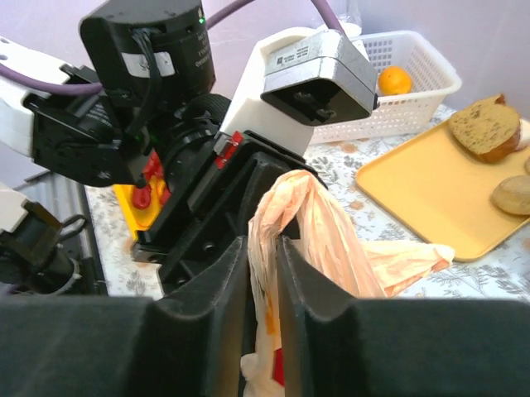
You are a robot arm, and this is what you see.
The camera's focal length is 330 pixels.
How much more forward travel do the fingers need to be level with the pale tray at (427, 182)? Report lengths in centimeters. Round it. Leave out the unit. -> 27
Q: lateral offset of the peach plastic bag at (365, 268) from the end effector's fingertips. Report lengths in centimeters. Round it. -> 4 to the right
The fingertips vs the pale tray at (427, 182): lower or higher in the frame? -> lower
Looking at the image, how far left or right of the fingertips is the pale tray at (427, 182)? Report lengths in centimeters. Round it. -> 26 to the right
